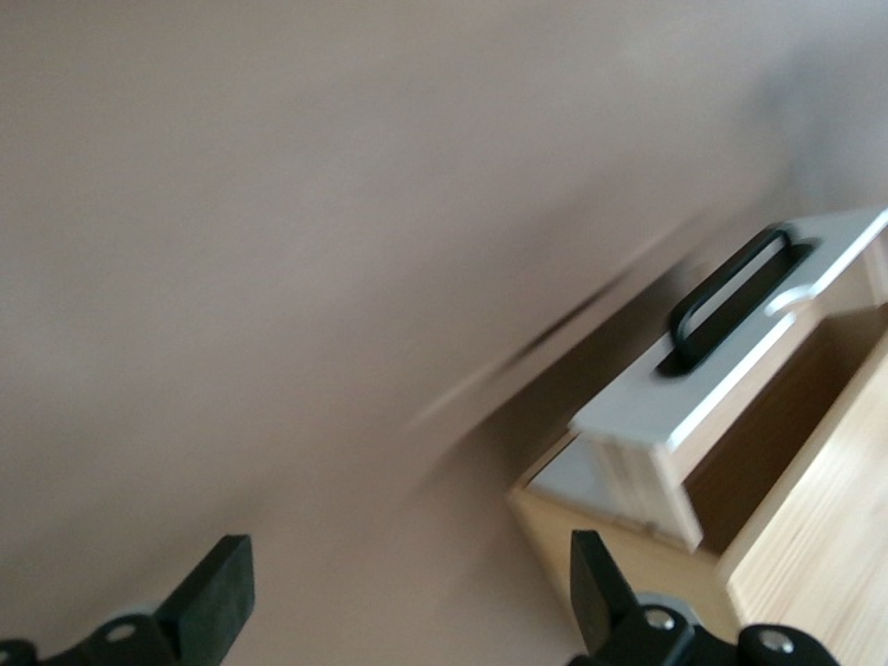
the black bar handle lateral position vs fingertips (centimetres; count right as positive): 17.4
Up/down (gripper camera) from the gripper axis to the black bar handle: up
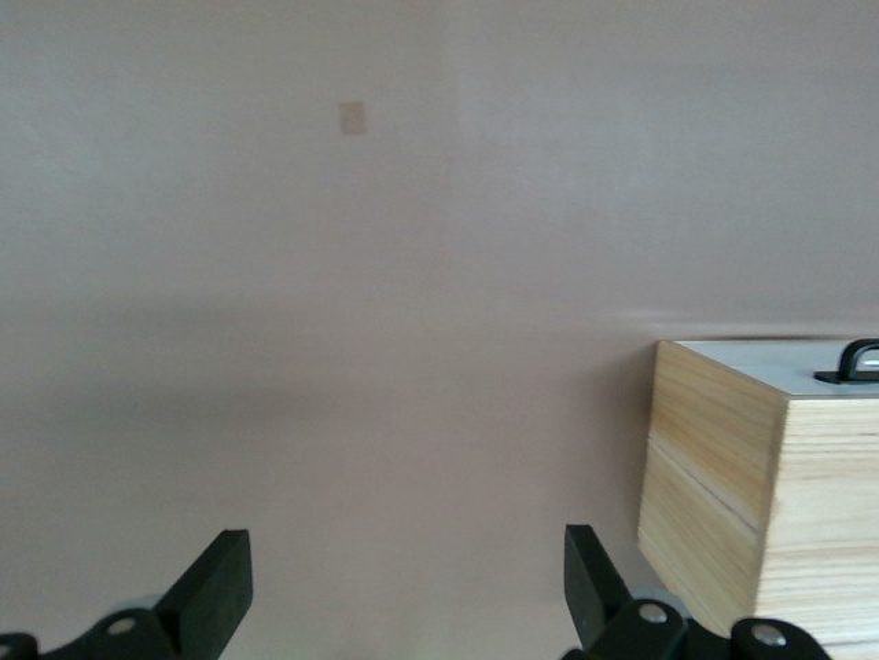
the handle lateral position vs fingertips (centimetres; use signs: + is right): 34.0
